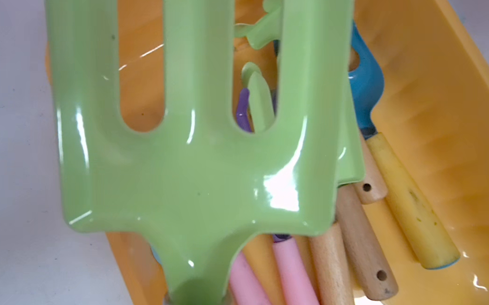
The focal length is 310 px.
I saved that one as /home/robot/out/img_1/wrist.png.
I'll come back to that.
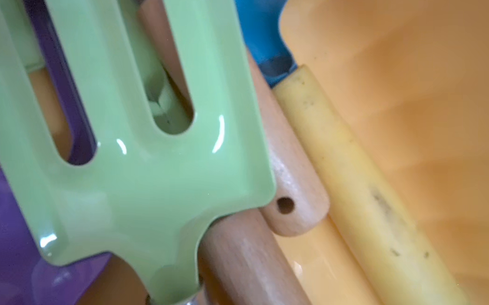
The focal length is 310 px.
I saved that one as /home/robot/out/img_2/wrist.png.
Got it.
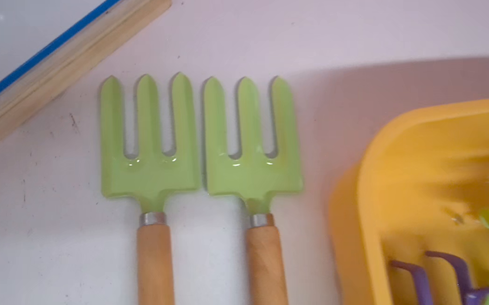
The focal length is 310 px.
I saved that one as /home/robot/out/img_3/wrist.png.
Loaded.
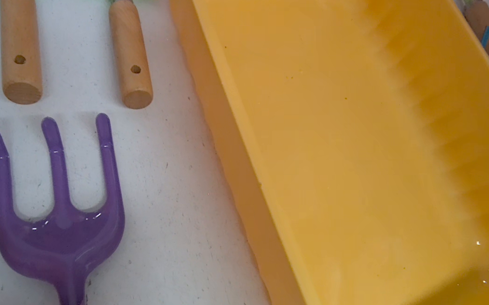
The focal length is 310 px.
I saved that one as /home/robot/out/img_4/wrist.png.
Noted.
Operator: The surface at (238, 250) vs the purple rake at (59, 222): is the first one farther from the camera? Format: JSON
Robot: {"estimate": true}
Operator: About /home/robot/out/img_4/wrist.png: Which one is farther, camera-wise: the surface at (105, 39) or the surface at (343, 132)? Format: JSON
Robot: {"estimate": "surface at (343, 132)"}
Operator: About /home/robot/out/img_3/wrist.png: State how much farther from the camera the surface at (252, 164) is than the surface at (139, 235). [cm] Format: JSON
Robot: {"estimate_cm": 4.3}
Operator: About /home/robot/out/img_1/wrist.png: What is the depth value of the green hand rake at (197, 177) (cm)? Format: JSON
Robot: {"estimate_cm": 7.7}
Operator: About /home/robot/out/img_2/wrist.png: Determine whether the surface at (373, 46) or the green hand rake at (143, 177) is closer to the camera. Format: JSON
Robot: {"estimate": "green hand rake at (143, 177)"}
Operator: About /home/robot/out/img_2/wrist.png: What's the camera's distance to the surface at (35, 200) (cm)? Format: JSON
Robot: {"estimate_cm": 7.1}
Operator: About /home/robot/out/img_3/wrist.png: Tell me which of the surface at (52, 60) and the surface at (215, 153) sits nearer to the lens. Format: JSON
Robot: {"estimate": "surface at (52, 60)"}
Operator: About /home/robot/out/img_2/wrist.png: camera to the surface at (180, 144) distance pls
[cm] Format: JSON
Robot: {"estimate_cm": 7.8}
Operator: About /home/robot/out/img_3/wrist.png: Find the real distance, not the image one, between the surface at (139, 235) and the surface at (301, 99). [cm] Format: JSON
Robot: {"estimate_cm": 15.7}
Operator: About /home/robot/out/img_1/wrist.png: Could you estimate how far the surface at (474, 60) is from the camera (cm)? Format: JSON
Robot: {"estimate_cm": 22.6}
